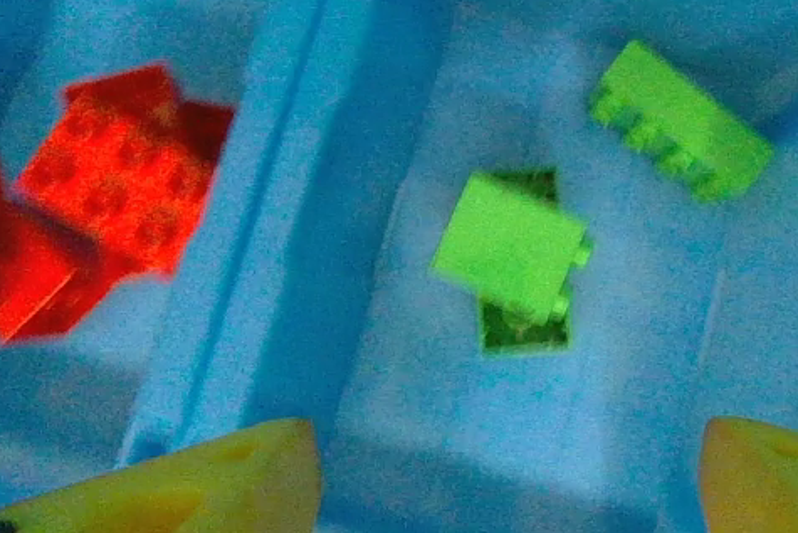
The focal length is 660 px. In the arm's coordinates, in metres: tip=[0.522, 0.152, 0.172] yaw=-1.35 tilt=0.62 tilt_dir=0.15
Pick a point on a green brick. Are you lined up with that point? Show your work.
Green brick: pixel (669, 120)
Going straight down, the gripper lands at: (484, 367)
Error right in the image ≈ 0.063 m
Error up in the image ≈ 0.085 m
Image right, in the arm's axes = (cos(yaw), sin(yaw)) = (cos(-1.35), sin(-1.35)) = (0.219, -0.976)
Image up, in the arm's axes = (-sin(yaw), cos(yaw)) = (0.976, 0.219)
Move = error right × image right + error up × image up = 0.063 × (0.219, -0.976) + 0.085 × (0.976, 0.219) = (0.097, -0.043) m
Target = tip + move = (0.522, 0.152) + (0.097, -0.043) = (0.619, 0.109) m
Distance to move = √(0.097² + (-0.043)²) = 0.106 m
Lined up (within 0.02 m)? 0.106 ≥ 0.02, so no
